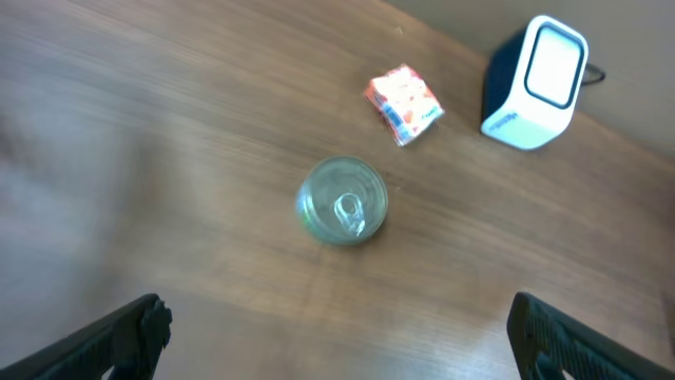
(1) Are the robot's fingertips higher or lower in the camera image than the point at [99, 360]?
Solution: Higher.
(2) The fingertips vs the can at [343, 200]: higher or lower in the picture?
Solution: Lower.
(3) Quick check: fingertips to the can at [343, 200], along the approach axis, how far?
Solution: 7 in.
